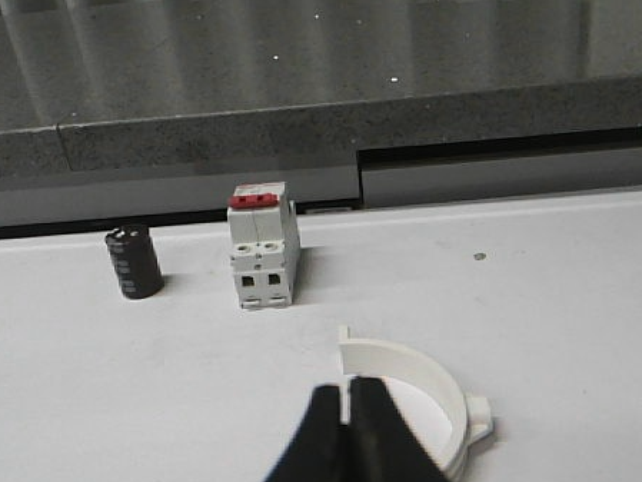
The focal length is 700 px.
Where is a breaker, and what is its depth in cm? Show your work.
Pixel: (259, 209)
Edge pixels: (260, 183), (269, 306)
Size in the image = sqrt((269 - 260)**2 + (306 - 183)**2) = 123 px
Physical size ~ 8.4 cm
Depth = focal length * physical size / size in the image = 700 * 8.4 / 123 = 47.8 cm
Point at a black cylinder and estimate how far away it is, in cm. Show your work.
Pixel: (129, 245)
Edge pixels: (124, 227), (145, 297)
Size in the image = sqrt((145 - 124)**2 + (297 - 227)**2) = 73 px
Physical size ~ 5.1 cm
Depth = focal length * physical size / size in the image = 700 * 5.1 / 73 = 48.9 cm
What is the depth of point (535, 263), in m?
0.486
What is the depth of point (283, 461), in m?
0.086
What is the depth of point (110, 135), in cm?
54.8
